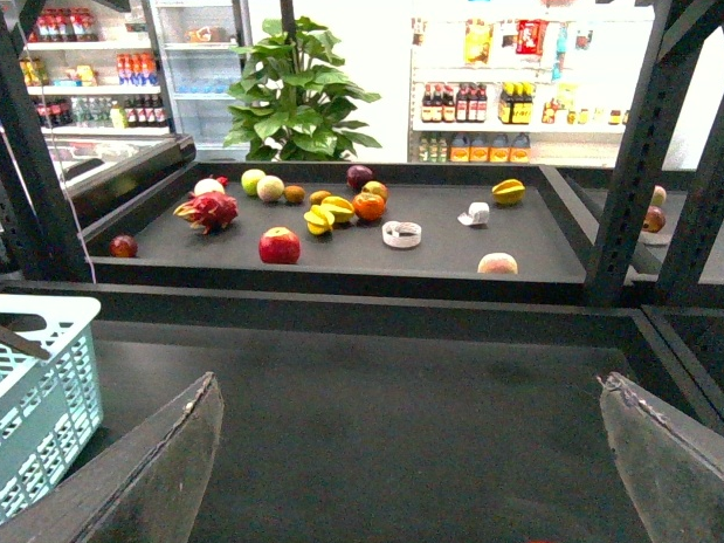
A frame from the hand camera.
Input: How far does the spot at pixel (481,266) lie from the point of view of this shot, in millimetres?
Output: 999 mm.
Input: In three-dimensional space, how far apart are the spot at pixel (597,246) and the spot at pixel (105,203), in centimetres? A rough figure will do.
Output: 122 cm.
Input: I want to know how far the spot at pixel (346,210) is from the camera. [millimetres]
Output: 1275 mm.
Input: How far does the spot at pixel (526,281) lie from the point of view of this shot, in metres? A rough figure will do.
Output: 0.87 m.
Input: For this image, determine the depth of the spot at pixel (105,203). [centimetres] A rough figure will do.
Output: 128 cm.
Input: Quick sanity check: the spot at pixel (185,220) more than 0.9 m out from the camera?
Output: Yes.
